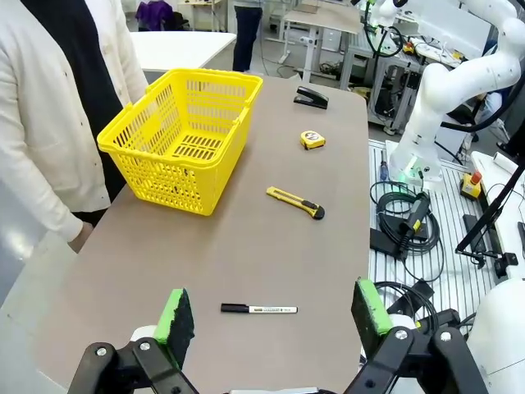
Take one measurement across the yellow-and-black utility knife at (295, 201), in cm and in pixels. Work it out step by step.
Physical size ≈ 14.4 cm
Endpoints: (268, 188), (323, 215)
Size in the image = √((323 − 268)² + (215 − 188)²) = 61 px
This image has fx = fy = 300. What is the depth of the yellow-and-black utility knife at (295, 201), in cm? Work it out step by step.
Distance from the camera = focal length × physical size / size in the image = 300 × 14.4 / 61 = 70.8 cm
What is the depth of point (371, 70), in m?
2.511
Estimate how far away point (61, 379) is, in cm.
37.4
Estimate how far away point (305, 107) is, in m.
0.975
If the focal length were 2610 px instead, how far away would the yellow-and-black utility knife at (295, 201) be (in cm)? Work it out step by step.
Distance from the camera = focal length × physical size / size in the image = 2610 × 14.4 / 61 = 616.1 cm
